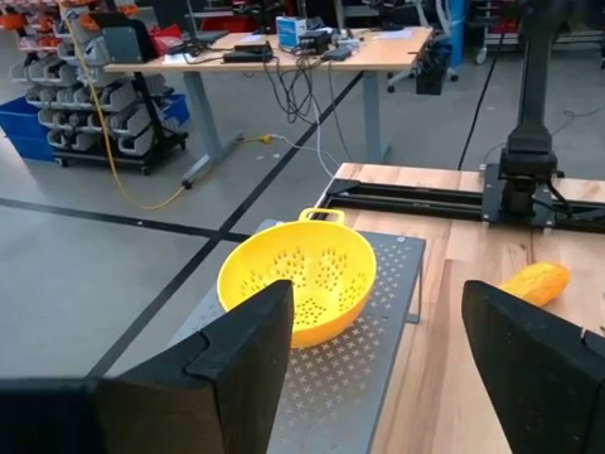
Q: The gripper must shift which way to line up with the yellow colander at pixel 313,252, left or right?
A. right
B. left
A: B
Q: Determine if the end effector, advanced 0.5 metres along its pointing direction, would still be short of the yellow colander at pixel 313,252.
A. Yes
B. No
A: B
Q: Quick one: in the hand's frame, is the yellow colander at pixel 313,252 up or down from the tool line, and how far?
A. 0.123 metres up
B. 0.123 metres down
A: B
